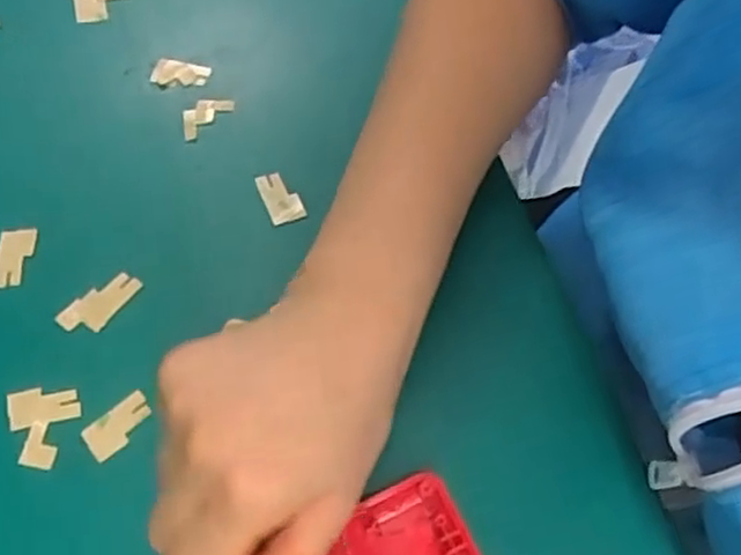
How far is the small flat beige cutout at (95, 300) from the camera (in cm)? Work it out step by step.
Edges: (66, 331), (131, 276)
Physical size ~ 3.7 cm
Apparent size = sqrt((131 - 66)**2 + (331 - 276)**2) = 85 px
Focal length ~ 810 px
Depth = focal length * physical size / apparent size = 810 * 3.7 / 85 = 35.3 cm
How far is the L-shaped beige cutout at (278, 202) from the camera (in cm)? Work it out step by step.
Edges: (270, 173), (292, 223)
Physical size ~ 2.5 cm
Apparent size = sqrt((292 - 270)**2 + (223 - 173)**2) = 55 px
Depth = focal length * physical size / apparent size = 810 * 2.5 / 55 = 36.8 cm
